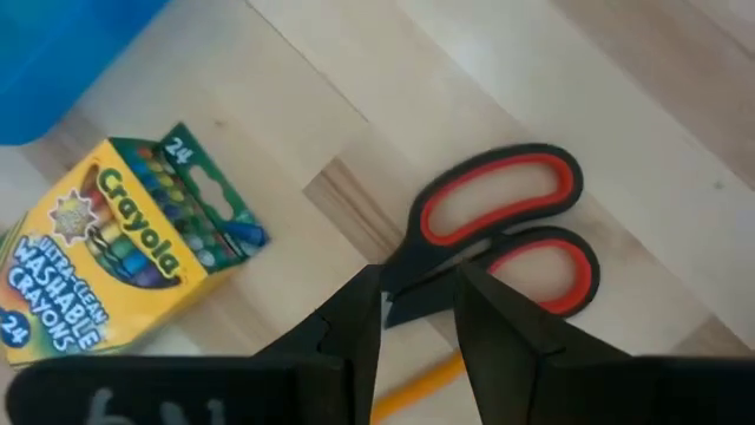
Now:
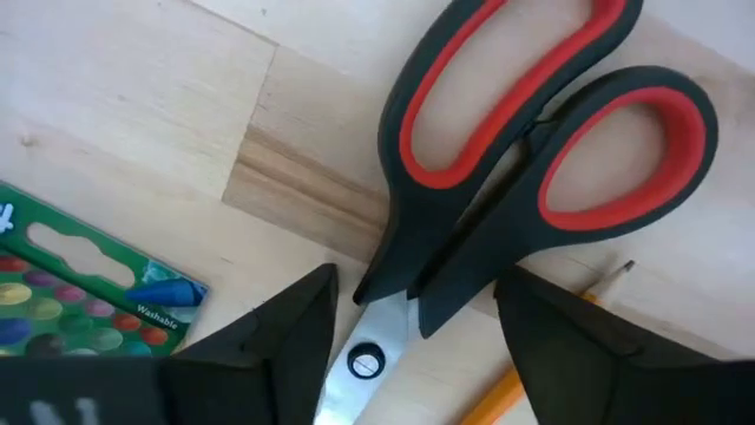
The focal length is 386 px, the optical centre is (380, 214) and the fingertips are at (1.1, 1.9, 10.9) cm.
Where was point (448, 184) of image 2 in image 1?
[440, 244]
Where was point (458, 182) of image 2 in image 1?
[446, 245]
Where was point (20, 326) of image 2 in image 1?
[175, 211]
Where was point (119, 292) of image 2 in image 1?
[219, 220]
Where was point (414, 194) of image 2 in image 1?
[420, 241]
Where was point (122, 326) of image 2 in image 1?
[216, 238]
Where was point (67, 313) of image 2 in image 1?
[195, 217]
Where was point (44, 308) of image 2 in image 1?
[187, 209]
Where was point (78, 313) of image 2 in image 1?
[199, 220]
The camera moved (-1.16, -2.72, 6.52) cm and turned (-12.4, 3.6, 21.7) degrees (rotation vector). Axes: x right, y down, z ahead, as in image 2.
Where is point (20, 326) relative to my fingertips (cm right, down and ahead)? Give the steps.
Match in image 1: (175, 211)
Lens distortion: small
With the camera's turn undone = (175, 211) rotated by (12.4, -3.6, -21.7) degrees = (141, 211)
Shift in x = 141 - 20 = 121 px
Pixels from centre = 141 - 380 = -239 px
Depth = (focal length · move right - pixels from centre · move ahead) / shift = (386 · (-1.16) - (-239) · 6.52) / 121 = (-447.76 - (-1558.28)) / 121 = 1110.52 / 121 = 9.2 cm
Right of the camera ≈ -8.7 cm
Down from the camera ≈ 2.7 cm
From the fingertips = (right, down, depth) - fingertips = (-8.7, 2.7, 9.2) - (1.1, 1.9, 10.9) = (-9.8, 0.8, -1.7) cm
Between the fingers? no
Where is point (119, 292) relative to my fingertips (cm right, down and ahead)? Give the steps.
Match in image 1: (219, 220)
Lens distortion: small
With the camera's turn undone = (219, 220) rotated by (12.4, -3.6, -21.7) degrees = (188, 203)
Shift in y = 203 - 292 = -89 px
Pixels from centre = 203 - 214 = -11 px
Depth = (focal length · move down - pixels from centre · move ahead) / shift = (386 · (-2.72) - (-11) · 6.52) / (-89) = (-1049.92 - (-71.72)) / (-89) = -978.2 / (-89) = 11.0 cm
Right of the camera = (x - centre x) · depth / focal length = (119 - 380) · 11.0 / 386 = -7.4 cm
Down from the camera = (y - centre y) · depth / focal length = (292 - 214) · 11.0 / 386 = 2.2 cm
From the fingertips = (right, down, depth) - fingertips = (-7.4, 2.2, 11.0) - (1.1, 1.9, 10.9) = (-8.5, 0.3, 0.1) cm
Between the fingers? no
